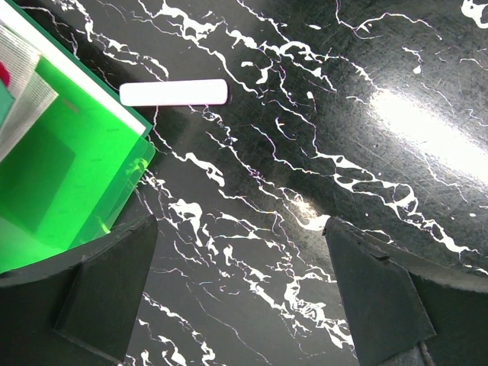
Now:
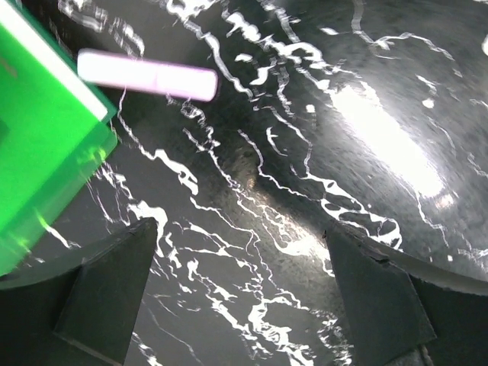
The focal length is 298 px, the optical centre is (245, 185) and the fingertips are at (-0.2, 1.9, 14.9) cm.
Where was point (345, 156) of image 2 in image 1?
[348, 131]
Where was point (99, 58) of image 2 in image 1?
[135, 85]
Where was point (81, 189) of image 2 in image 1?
[131, 195]
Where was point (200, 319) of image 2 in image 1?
[241, 302]
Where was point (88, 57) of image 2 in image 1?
[127, 86]
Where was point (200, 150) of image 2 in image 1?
[222, 147]
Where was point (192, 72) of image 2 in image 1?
[206, 83]
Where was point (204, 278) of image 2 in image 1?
[239, 262]
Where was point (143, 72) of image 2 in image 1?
[168, 90]
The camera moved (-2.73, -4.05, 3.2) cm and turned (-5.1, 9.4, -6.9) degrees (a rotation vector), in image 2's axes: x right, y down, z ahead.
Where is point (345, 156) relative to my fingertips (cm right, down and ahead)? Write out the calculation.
Match in image 1: (348, 131)
Lens distortion: small
Corrected for the turn = (348, 131) rotated by (5.1, -9.4, 6.9) degrees = (304, 116)
Shift in x = 304 - 345 = -41 px
Pixels from centre = 304 - 245 = 59 px
Depth = (focal length · move right - pixels from centre · move ahead) / shift = (298 · (-2.73) - 59 · 3.2) / (-41) = (-813.54 - 188.8) / (-41) = -1002.34 / (-41) = 24.4 cm
Right of the camera = (x - centre x) · depth / focal length = (345 - 245) · 24.4 / 298 = 8.2 cm
Down from the camera = (y - centre y) · depth / focal length = (156 - 185) · 24.4 / 298 = -2.4 cm
From the fingertips = (right, down, depth) - fingertips = (8.2, -2.4, 24.4) - (-0.2, 1.9, 14.9) = (8.4, -4.3, 9.5) cm
Between the fingers? no
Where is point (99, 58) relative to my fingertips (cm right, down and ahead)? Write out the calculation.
Match in image 1: (135, 85)
Lens distortion: small
Corrected for the turn = (135, 85) rotated by (5.1, -9.4, 6.9) degrees = (86, 28)
Shift in y = 28 - 58 = -30 px
Pixels from centre = 28 - 185 = -157 px
Depth = (focal length · move down - pixels from centre · move ahead) / shift = (298 · (-4.05) - (-157) · 3.2) / (-30) = (-1206.9 - (-502.4)) / (-30) = -704.5 / (-30) = 23.5 cm
Right of the camera ≈ -11.7 cm
Down from the camera ≈ -10.2 cm
From the fingertips = (right, down, depth) - fingertips = (-11.7, -10.2, 23.5) - (-0.2, 1.9, 14.9) = (-11.5, -12.1, 8.6) cm
Between the fingers? no
